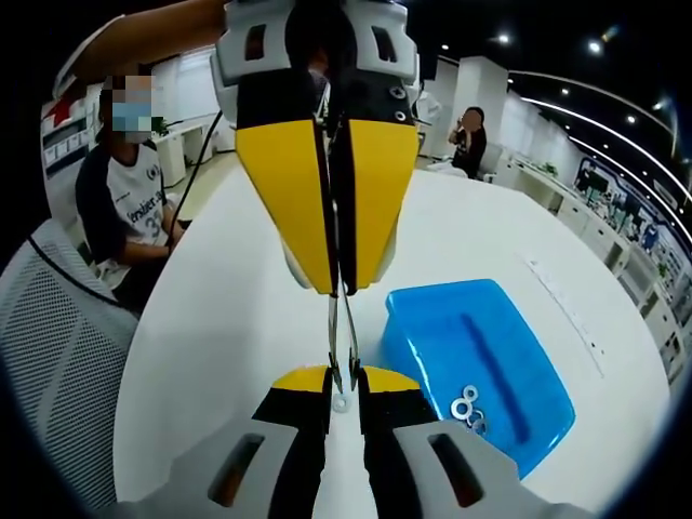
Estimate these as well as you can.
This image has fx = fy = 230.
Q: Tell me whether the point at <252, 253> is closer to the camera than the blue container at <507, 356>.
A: no
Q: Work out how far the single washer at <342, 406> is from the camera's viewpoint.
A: 14.4cm
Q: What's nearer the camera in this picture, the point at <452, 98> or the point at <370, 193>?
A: the point at <370, 193>
